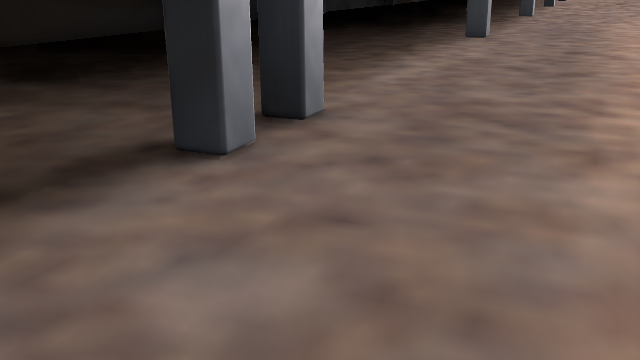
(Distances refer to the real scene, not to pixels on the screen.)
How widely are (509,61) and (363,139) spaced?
1.249ft

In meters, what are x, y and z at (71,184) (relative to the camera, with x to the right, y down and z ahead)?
(-0.108, 0.002, 0.263)

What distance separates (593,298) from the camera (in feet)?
0.54

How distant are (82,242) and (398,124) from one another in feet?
0.71

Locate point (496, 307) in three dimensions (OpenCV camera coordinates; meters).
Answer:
(0.047, 0.034, 0.161)

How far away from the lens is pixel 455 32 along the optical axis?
3.387ft

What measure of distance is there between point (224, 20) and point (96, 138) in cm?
11.1

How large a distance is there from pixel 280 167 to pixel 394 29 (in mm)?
883

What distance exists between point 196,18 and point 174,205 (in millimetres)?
98

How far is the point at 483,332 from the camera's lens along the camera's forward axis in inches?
5.88

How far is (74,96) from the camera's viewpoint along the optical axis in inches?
18.58

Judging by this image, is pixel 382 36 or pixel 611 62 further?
pixel 382 36

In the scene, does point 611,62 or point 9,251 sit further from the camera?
point 611,62

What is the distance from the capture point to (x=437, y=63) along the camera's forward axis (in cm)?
64.2

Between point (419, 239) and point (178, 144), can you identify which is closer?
point (419, 239)

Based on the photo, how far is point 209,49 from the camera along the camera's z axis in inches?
11.29

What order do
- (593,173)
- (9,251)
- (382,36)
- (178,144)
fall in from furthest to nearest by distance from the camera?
(382,36) → (178,144) → (593,173) → (9,251)

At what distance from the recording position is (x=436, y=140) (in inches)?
13.01

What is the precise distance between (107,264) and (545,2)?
6.900 feet

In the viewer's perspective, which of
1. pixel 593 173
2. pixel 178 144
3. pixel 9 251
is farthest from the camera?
pixel 178 144

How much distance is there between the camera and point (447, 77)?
1.797ft

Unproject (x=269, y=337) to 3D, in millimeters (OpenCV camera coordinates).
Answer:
(-12, 38, 148)

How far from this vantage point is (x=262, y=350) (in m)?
0.14
